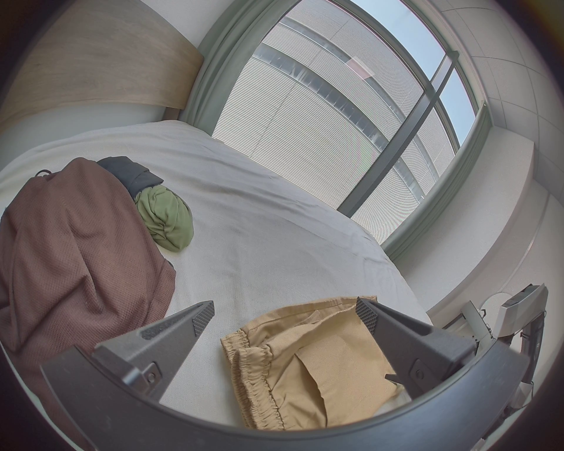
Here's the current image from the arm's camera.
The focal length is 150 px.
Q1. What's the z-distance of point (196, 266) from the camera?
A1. 218mm.

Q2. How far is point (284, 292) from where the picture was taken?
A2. 280mm.

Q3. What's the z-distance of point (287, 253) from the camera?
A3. 378mm.

